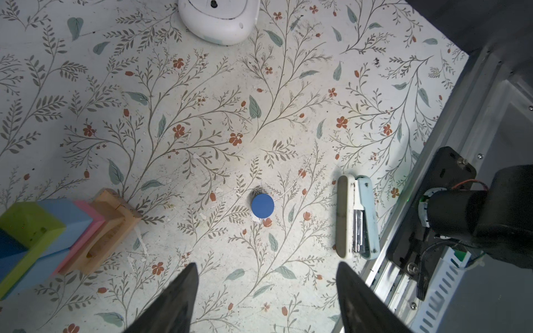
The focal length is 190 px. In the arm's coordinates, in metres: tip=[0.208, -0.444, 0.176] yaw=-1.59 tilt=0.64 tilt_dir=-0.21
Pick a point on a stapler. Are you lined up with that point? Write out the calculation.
Stapler: pixel (356, 234)
Where the gripper would land, going straight down: (248, 227)
Offset right in the picture: about 0.139 m
Offset up in the picture: about -0.008 m
Picture right, in the arm's axes = (cos(yaw), sin(yaw)) = (cos(-1.59), sin(-1.59)) = (-0.019, -1.000)
Picture up, in the arm's axes = (-sin(yaw), cos(yaw)) = (1.000, -0.019)
Move = offset right * picture right + offset up * picture up = 0.139 * (-0.019, -1.000) + (-0.008) * (1.000, -0.019) = (-0.011, -0.139) m
Target = tip + move = (0.208, -0.444) + (-0.011, -0.139) = (0.197, -0.583) m
Length of the move = sqrt((-0.011)^2 + (-0.139)^2) = 0.139 m
Lined up (within 0.02 m)? 0.139 >= 0.02, so no
